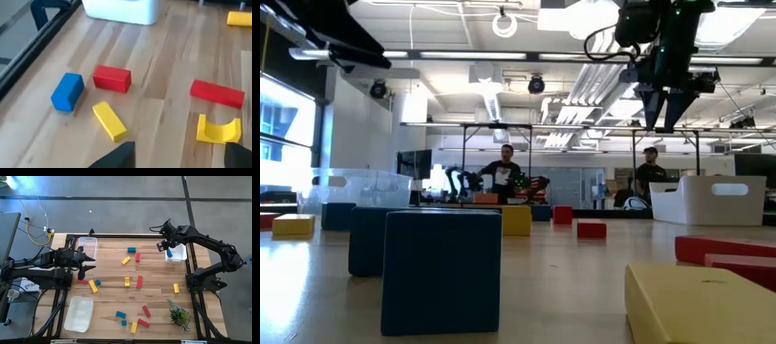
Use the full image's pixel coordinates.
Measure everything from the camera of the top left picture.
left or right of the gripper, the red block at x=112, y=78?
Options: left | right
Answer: left
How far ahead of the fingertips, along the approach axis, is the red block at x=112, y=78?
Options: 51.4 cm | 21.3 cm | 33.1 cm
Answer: 33.1 cm
